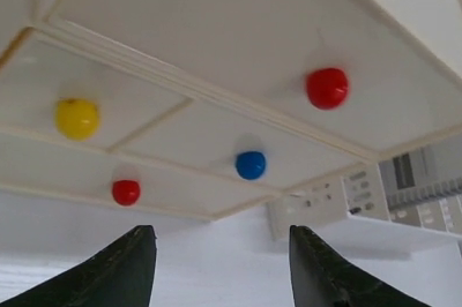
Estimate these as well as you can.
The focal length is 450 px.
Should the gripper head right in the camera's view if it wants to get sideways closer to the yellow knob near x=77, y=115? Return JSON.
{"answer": "no"}
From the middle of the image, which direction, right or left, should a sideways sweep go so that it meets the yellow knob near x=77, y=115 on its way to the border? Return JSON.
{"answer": "left"}
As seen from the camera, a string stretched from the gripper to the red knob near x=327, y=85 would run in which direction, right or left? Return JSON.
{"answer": "right"}
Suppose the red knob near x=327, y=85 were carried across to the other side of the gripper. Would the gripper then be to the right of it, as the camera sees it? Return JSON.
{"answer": "yes"}
